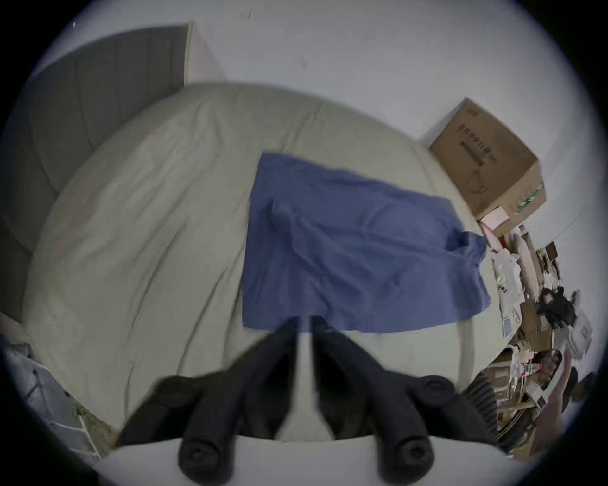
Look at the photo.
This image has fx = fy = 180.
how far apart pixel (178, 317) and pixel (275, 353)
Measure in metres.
about 0.151 m
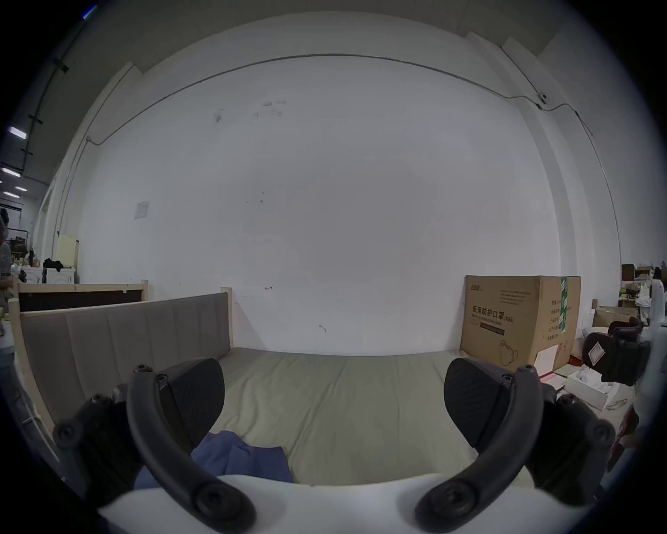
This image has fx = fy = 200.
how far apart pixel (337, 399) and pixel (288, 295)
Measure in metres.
about 0.663 m
